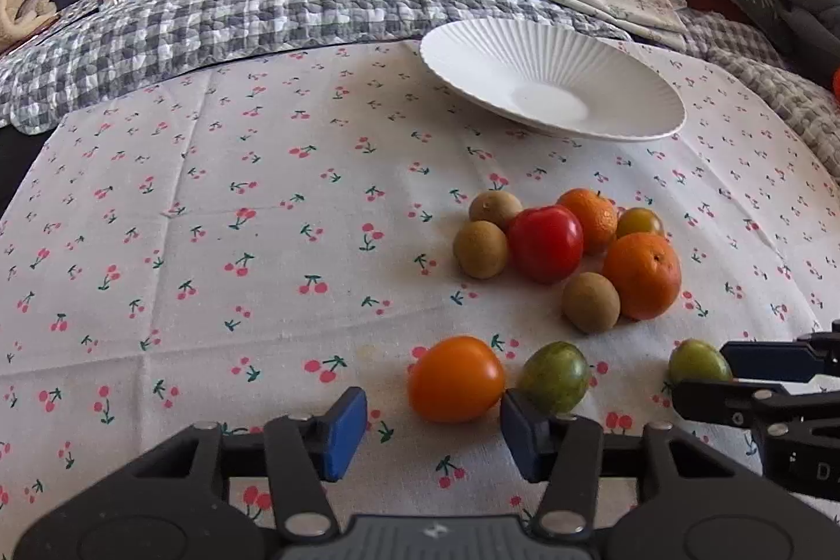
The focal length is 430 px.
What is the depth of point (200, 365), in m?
0.175
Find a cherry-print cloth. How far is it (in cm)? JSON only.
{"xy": [229, 244], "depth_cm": 21.9}
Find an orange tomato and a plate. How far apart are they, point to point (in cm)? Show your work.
Orange tomato: pixel (458, 380), depth ≈ 15.9 cm
Plate: pixel (561, 81), depth ≈ 34.5 cm
Offset in the image plane ≈ 24.8 cm
Depth offset = 34.5 - 15.9 = 18.6 cm
Distance = √(offset in the image plane² + depth offset²) = √(24.8² + 18.6²) = 31.0 cm
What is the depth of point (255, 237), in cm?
22.3
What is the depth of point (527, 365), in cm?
16.8
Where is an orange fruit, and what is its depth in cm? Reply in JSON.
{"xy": [642, 265], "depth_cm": 18.9}
